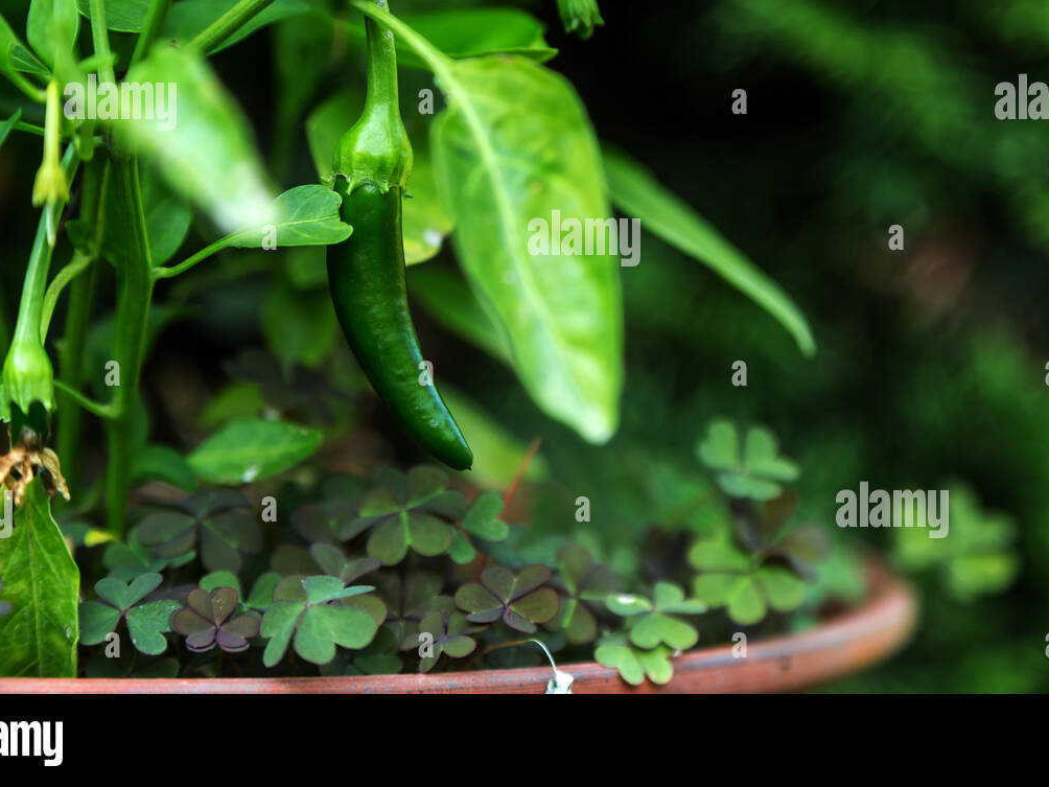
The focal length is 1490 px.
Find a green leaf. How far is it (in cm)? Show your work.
Pixel: (494, 208)
Edge pixels: (487, 59), (592, 442)
Size in pixels = sqrt((592 - 487)^2 + (442 - 59)^2) = 397 px
Real size ≈ 5.8 cm
Distance from the camera = focal length * real size / size in pixels = 1490 * 5.8 / 397 = 21.8 cm
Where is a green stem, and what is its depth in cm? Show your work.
Pixel: (127, 338)
Edge pixels: (120, 536), (134, 158)
Size in pixels = sqrt((134 - 120)^2 + (536 - 158)^2) = 378 px
Real size ≈ 6.3 cm
Distance from the camera = focal length * real size / size in pixels = 1490 * 6.3 / 378 = 24.8 cm
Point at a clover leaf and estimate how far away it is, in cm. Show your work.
Pixel: (204, 529)
Edge pixels: (132, 532), (257, 529)
Size in pixels = sqrt((257 - 132)^2 + (532 - 529)^2) = 125 px
Real size ≈ 2.3 cm
Distance from the camera = focal length * real size / size in pixels = 1490 * 2.3 / 125 = 27.4 cm
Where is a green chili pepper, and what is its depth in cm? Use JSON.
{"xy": [385, 261], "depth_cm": 23.7}
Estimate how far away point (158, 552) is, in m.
0.268
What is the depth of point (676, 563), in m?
0.322
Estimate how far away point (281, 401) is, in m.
0.317
